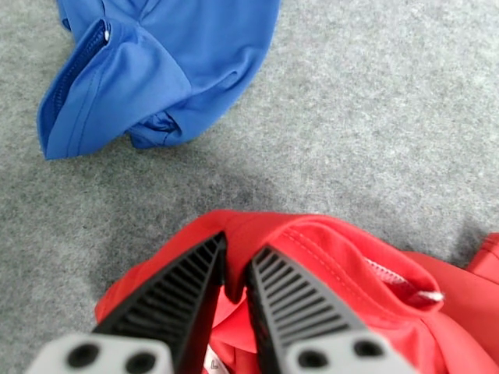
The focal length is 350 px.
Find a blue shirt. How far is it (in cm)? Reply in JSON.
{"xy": [172, 62], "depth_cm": 24.5}
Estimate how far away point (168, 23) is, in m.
0.27
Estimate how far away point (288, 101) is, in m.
0.27
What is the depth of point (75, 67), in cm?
22.9
